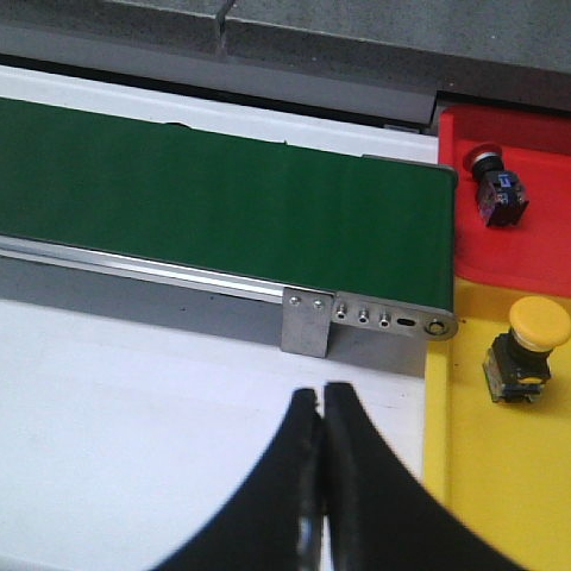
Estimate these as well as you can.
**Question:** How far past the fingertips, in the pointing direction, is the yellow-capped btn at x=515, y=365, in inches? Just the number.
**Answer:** 9.3

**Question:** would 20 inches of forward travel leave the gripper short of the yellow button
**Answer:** No.

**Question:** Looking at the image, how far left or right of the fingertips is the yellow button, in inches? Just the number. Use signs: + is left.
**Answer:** -5.2

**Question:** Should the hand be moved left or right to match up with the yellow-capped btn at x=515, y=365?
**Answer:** right

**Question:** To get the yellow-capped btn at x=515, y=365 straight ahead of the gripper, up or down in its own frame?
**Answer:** down

